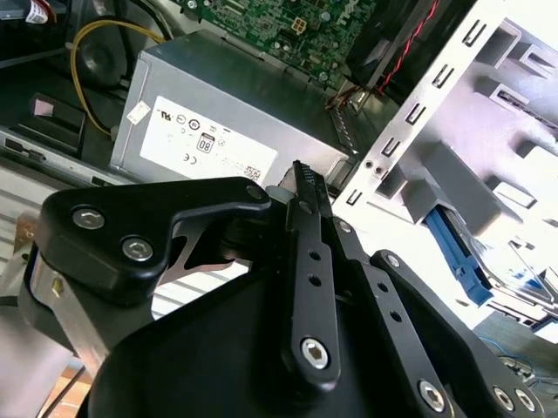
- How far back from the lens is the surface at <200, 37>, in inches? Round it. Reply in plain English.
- The surface at <200, 37> appears at a camera distance of 11 inches.
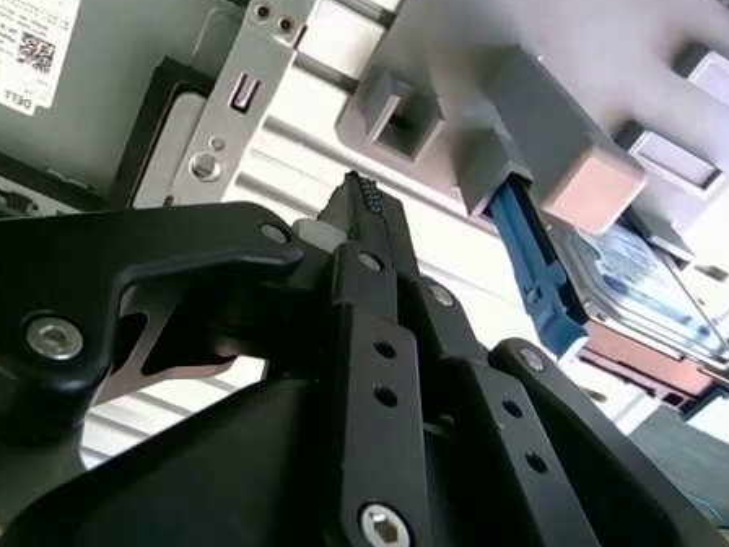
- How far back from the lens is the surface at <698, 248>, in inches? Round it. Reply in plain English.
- The surface at <698, 248> appears at a camera distance of 16 inches.
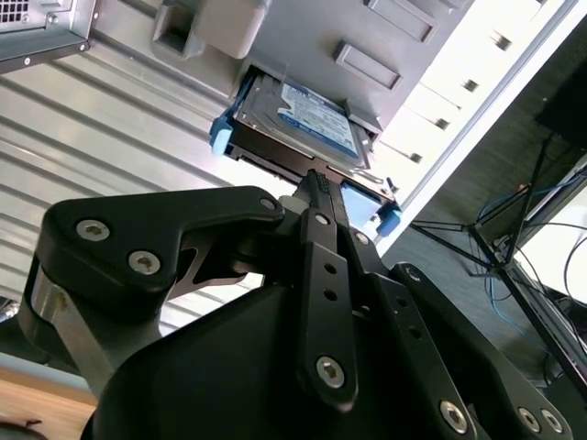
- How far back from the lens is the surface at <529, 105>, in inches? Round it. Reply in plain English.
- The surface at <529, 105> appears at a camera distance of 45 inches.
